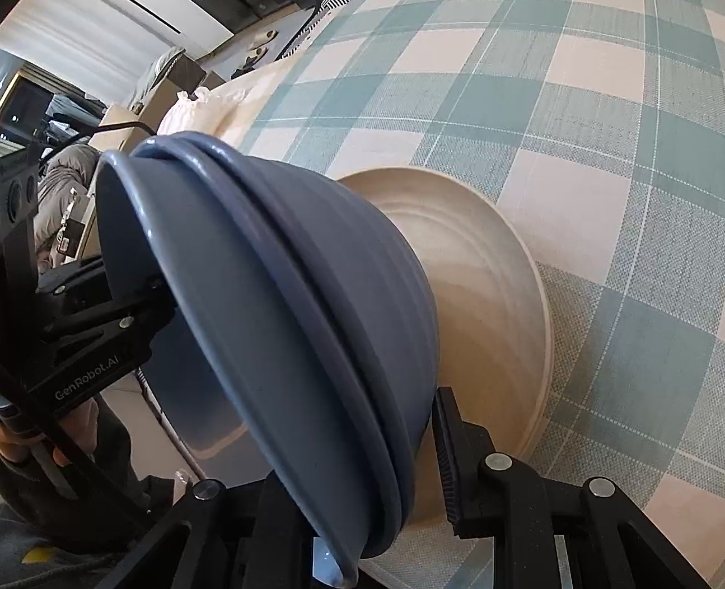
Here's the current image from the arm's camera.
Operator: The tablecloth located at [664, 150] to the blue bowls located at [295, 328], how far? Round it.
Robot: It's about 24 cm.
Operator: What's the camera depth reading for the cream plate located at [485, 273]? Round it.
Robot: Around 17 cm.
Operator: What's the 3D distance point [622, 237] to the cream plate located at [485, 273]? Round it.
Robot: I get 9 cm.
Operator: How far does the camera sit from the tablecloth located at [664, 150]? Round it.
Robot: About 14 cm.
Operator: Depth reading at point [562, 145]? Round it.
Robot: Looks like 18 cm.
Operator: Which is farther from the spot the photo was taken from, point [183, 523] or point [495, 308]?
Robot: Point [495, 308] is the more distant one.
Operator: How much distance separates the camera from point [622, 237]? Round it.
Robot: About 15 cm.
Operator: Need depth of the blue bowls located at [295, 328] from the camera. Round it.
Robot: About 6 cm from the camera.
